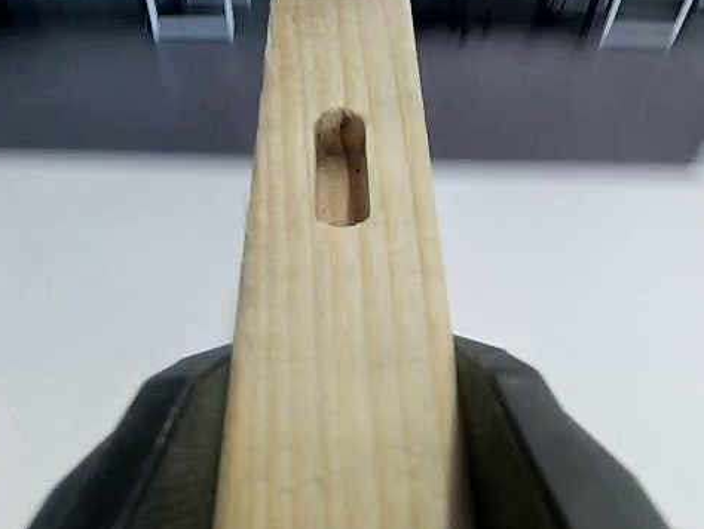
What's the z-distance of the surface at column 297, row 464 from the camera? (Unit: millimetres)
67 millimetres
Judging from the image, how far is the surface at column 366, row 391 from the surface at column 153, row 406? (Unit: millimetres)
32 millimetres
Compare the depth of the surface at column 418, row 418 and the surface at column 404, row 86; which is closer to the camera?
The surface at column 418, row 418
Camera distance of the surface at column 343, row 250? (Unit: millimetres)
87 millimetres
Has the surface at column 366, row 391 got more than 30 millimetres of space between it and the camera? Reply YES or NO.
YES
